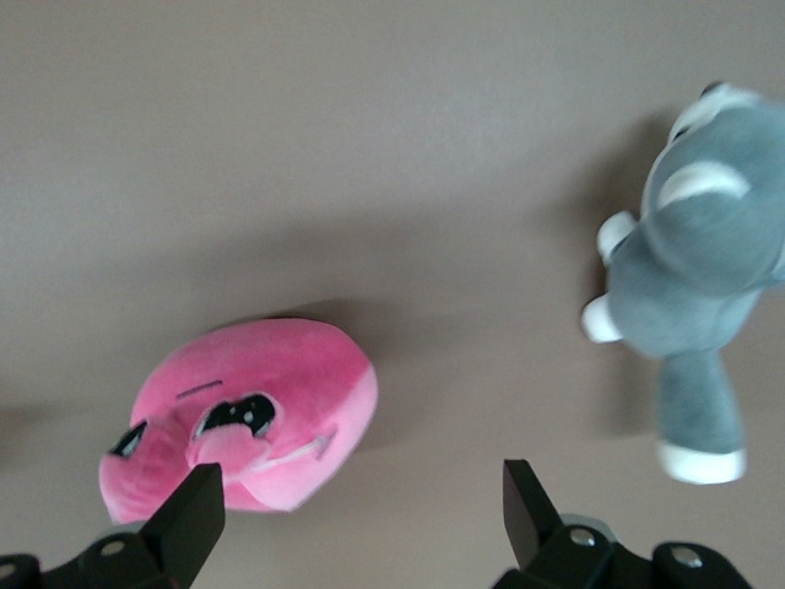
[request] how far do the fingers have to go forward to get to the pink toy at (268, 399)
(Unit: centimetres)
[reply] 11.7 cm more.
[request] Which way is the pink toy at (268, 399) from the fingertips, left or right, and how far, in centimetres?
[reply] My estimate is 6.4 cm left.
